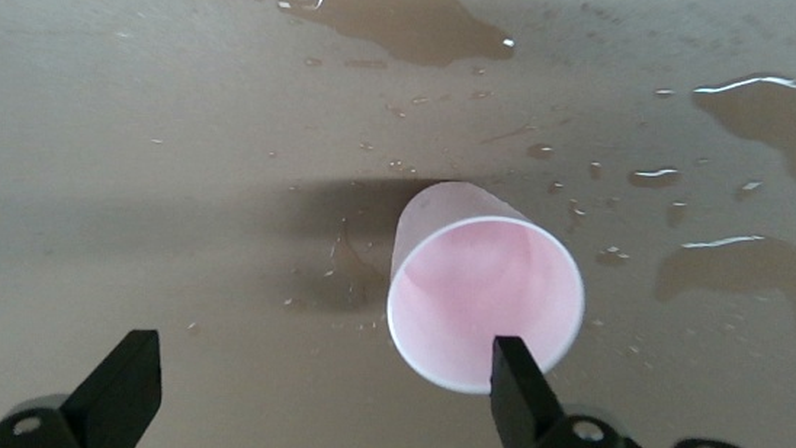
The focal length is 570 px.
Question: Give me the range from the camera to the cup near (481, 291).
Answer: 29.6 cm

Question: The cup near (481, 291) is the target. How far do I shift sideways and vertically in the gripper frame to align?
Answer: right: 7.2 cm, down: 2.2 cm

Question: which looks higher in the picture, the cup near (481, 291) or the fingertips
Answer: the cup near (481, 291)

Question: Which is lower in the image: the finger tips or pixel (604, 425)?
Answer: pixel (604, 425)

